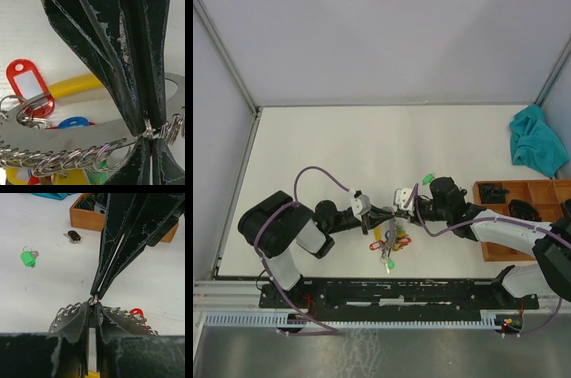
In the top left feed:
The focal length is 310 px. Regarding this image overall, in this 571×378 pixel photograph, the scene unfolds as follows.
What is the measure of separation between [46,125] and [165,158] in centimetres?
13.8

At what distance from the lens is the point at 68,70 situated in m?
0.250

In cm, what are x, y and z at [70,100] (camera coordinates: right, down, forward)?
(-1.6, 0.6, 24.3)

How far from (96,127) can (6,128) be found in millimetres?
67

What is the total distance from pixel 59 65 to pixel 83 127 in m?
0.080

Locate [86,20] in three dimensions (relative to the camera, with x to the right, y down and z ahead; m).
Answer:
(-0.002, -0.032, 0.142)

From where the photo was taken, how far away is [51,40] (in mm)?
257

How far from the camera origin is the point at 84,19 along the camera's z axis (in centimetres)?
14.3

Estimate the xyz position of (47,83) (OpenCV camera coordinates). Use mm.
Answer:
(-33, -7, 246)

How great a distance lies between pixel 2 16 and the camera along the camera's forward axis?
10.28 inches

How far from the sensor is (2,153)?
195 mm

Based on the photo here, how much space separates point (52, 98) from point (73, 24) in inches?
4.02

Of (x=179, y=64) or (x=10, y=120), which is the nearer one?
(x=10, y=120)

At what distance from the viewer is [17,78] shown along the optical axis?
24.7cm

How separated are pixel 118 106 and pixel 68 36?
4.4 centimetres

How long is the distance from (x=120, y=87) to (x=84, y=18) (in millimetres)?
34

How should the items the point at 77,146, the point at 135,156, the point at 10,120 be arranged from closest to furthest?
the point at 135,156
the point at 77,146
the point at 10,120

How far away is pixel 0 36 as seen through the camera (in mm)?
256

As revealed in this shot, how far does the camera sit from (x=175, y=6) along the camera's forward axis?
0.269m

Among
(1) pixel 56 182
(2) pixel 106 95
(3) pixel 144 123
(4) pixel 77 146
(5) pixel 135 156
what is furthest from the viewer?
(2) pixel 106 95

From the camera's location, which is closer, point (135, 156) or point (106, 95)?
point (135, 156)

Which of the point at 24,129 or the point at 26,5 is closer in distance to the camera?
the point at 24,129

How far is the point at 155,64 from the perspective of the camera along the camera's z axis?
131 millimetres
